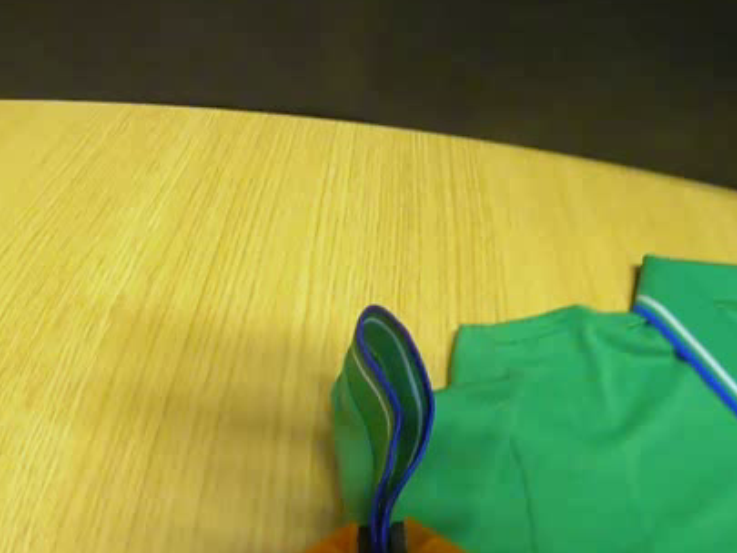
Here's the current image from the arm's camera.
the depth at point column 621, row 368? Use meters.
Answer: Roughly 0.236 m.
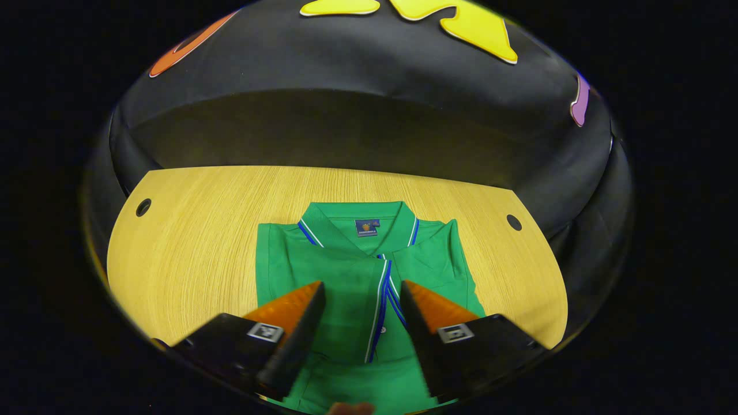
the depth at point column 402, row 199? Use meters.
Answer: Roughly 0.329 m.
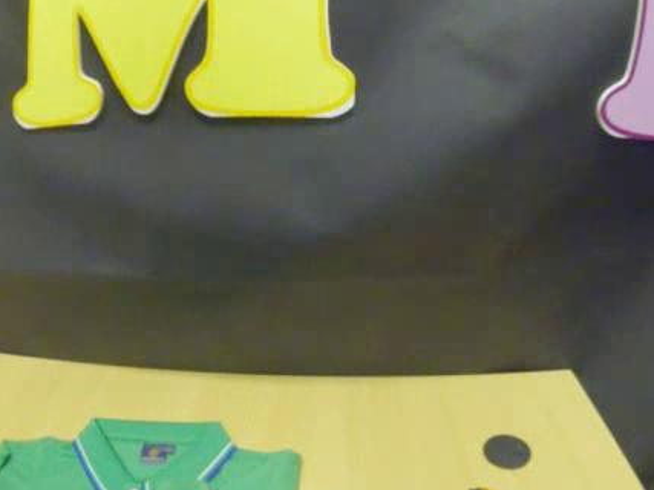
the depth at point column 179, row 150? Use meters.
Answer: Roughly 0.435 m.
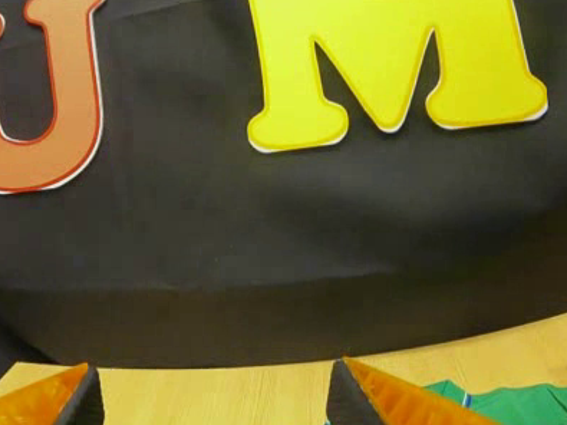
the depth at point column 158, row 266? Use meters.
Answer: Roughly 0.536 m.
